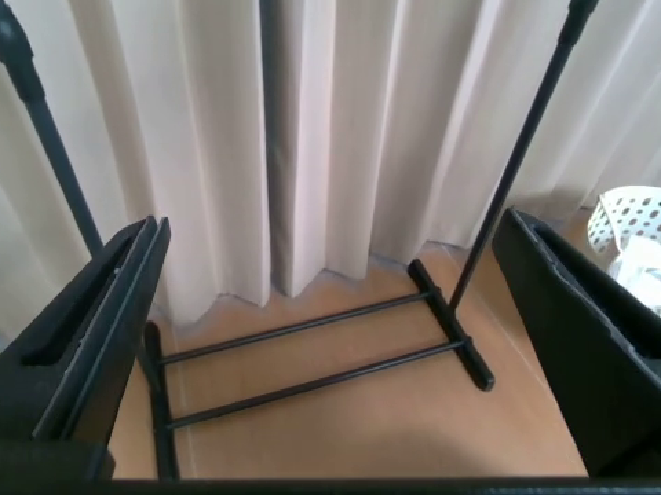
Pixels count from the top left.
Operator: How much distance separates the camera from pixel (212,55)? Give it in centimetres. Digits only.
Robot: 72.9
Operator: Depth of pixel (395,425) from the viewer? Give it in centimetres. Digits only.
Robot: 103.7
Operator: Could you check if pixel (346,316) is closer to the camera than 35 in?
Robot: nope
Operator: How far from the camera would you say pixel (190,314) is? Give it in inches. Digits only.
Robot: 44.9
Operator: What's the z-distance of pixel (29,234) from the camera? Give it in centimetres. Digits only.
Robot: 85.1
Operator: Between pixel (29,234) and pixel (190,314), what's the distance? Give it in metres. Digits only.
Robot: 0.423
